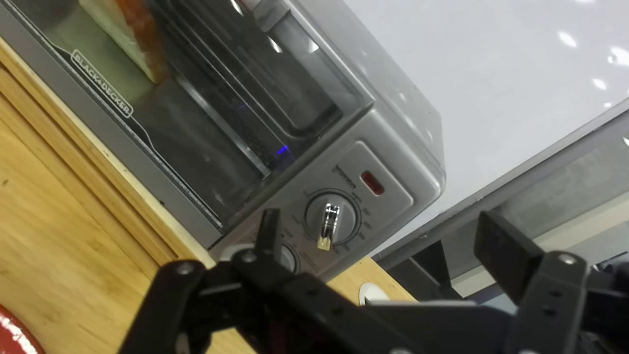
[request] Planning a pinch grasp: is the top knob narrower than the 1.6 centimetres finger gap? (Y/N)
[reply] N
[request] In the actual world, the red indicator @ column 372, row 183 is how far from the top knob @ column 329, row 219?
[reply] Roughly 3.9 centimetres
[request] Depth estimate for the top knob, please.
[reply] Roughly 24.6 centimetres
